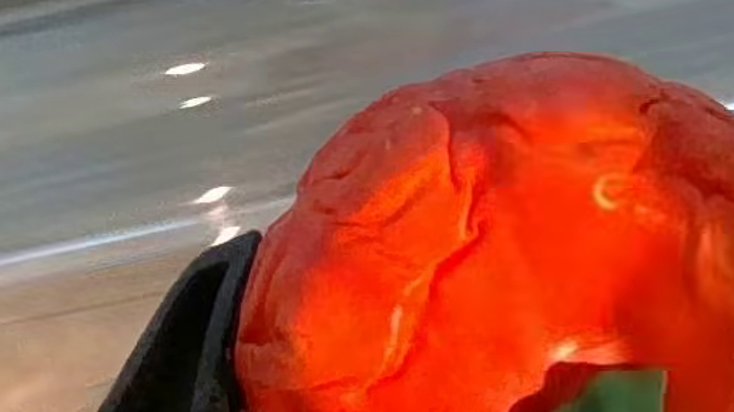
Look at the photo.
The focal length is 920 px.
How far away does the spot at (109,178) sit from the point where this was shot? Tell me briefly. Approximately 242 mm.
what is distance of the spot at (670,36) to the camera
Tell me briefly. About 226 mm from the camera.
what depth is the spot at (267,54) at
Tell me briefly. Close to 234 mm.
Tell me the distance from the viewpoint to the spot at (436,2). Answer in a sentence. The depth is 231 mm.
